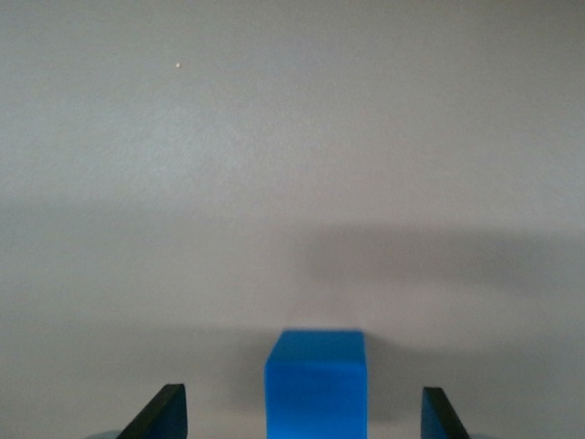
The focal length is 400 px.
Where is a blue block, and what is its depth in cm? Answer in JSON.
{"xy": [316, 409], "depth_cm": 19.1}
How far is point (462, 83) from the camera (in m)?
0.213
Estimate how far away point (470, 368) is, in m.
0.236
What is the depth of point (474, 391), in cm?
23.8
